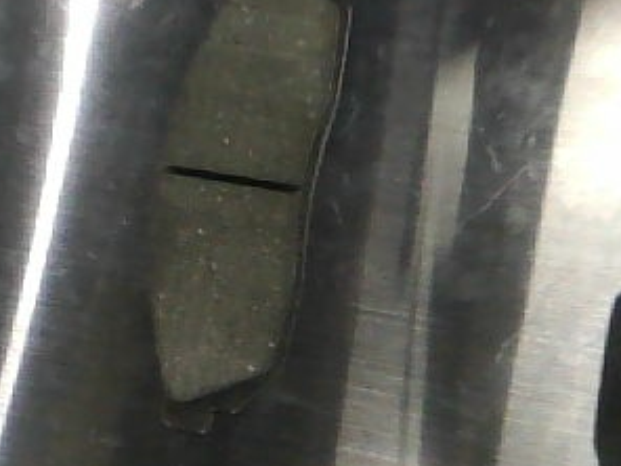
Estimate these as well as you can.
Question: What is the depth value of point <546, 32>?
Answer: I'd say 9.6 inches.

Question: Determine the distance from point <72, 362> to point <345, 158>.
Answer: Looks like 3.1 inches.

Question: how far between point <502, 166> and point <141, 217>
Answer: Around 3.3 inches, point to point.

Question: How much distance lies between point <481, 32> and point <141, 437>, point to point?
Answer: Looks like 4.8 inches.

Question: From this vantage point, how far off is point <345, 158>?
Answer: Somewhere near 9.5 inches.

